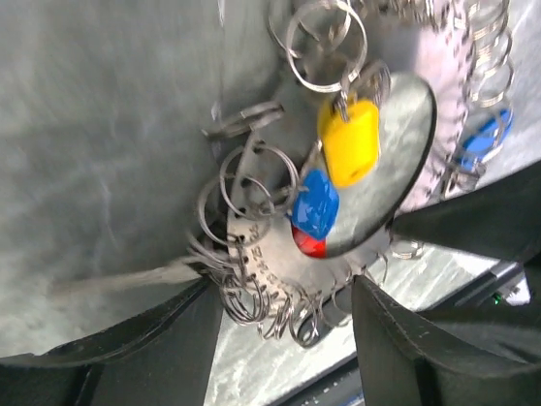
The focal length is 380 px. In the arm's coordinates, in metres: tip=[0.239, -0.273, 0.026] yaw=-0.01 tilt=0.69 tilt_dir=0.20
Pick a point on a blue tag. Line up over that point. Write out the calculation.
Blue tag: pixel (317, 203)
Where the gripper would land: (274, 268)
Offset right in the picture ≈ 0.017 m
Offset up in the picture ≈ 0.029 m
Picture right, in the arm's axes = (cos(yaw), sin(yaw)) = (cos(-0.01), sin(-0.01)) = (1.000, -0.010)
Picture up, in the arm's axes = (-sin(yaw), cos(yaw)) = (0.010, 1.000)
Move = offset right * picture right + offset up * picture up = 0.017 * (1.000, -0.010) + 0.029 * (0.010, 1.000) = (0.017, 0.029) m
Goal = tip + move = (0.239, -0.273) + (0.017, 0.029) = (0.256, -0.244) m
Length of the move = sqrt(0.017^2 + 0.029^2) = 0.034 m
Lined up before moving (within 0.02 m)? 0.034 >= 0.02, so no
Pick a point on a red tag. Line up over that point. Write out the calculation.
Red tag: pixel (313, 247)
Where the gripper would land: (274, 268)
Offset right in the picture ≈ 0.024 m
Offset up in the picture ≈ -0.005 m (measured parallel to the ground, though from here the point appears above the landing spot)
Picture right, in the arm's axes = (cos(yaw), sin(yaw)) = (cos(-0.01), sin(-0.01)) = (1.000, -0.010)
Picture up, in the arm's axes = (-sin(yaw), cos(yaw)) = (0.010, 1.000)
Move = offset right * picture right + offset up * picture up = 0.024 * (1.000, -0.010) + (-0.005) * (0.010, 1.000) = (0.024, -0.005) m
Goal = tip + move = (0.239, -0.273) + (0.024, -0.005) = (0.263, -0.278) m
Length of the move = sqrt(0.024^2 + (-0.005)^2) = 0.025 m
Lined up before moving (within 0.02 m)? 0.025 >= 0.02, so no
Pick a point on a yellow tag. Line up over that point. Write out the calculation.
Yellow tag: pixel (352, 140)
Where the gripper would land: (274, 268)
Offset right in the picture ≈ 0.032 m
Offset up in the picture ≈ 0.049 m
Picture right, in the arm's axes = (cos(yaw), sin(yaw)) = (cos(-0.01), sin(-0.01)) = (1.000, -0.010)
Picture up, in the arm's axes = (-sin(yaw), cos(yaw)) = (0.010, 1.000)
Move = offset right * picture right + offset up * picture up = 0.032 * (1.000, -0.010) + 0.049 * (0.010, 1.000) = (0.032, 0.049) m
Goal = tip + move = (0.239, -0.273) + (0.032, 0.049) = (0.271, -0.224) m
Length of the move = sqrt(0.032^2 + 0.049^2) = 0.059 m
Lined up before moving (within 0.02 m)? 0.059 >= 0.02, so no
